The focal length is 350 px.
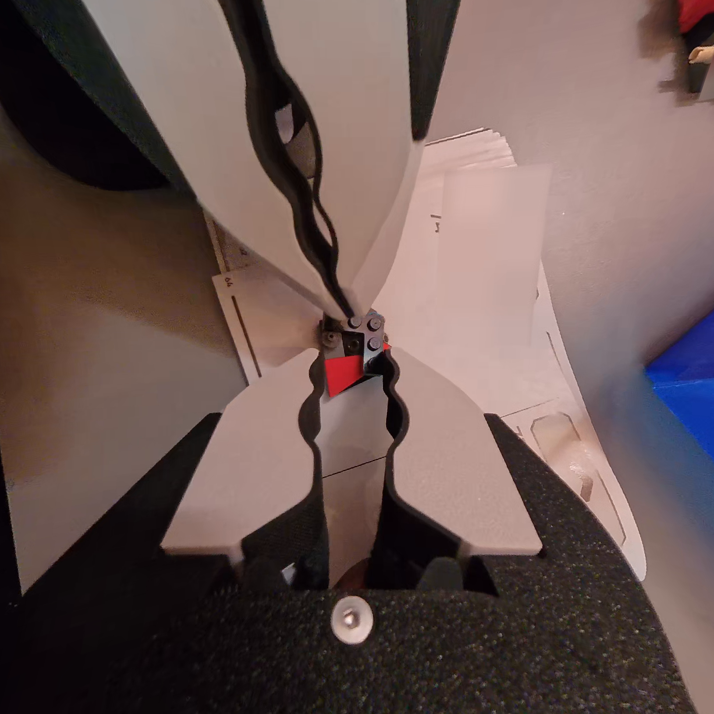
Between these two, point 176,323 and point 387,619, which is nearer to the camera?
point 387,619

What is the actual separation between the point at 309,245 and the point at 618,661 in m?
0.10

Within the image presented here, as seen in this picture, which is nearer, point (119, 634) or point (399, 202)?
point (119, 634)

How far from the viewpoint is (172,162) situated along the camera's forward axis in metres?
0.09

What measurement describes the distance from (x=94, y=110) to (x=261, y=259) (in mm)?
101

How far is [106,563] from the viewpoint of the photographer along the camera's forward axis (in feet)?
0.19

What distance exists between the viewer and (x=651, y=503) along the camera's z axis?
15.0 cm

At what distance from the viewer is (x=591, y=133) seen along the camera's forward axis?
0.16 meters

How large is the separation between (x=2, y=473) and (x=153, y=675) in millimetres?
157

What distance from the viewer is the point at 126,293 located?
15.0 cm

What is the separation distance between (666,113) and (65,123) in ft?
0.81

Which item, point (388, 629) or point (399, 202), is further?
point (399, 202)

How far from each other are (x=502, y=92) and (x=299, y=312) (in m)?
0.13

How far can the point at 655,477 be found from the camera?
0.494ft

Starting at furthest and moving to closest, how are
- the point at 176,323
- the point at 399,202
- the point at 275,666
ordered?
the point at 176,323, the point at 399,202, the point at 275,666

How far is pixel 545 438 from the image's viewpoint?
0.481 feet

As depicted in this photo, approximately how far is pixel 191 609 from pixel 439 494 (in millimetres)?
47

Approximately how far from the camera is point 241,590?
0.194 ft

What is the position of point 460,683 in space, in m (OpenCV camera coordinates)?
(0.013, 0.041, 0.042)

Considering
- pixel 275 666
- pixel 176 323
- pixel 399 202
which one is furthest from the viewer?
pixel 176 323

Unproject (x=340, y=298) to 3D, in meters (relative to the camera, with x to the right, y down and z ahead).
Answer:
(-0.006, -0.019, 0.114)

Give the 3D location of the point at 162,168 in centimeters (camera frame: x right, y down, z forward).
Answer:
(-4.9, -4.7, 9.1)

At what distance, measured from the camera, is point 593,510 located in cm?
13.6
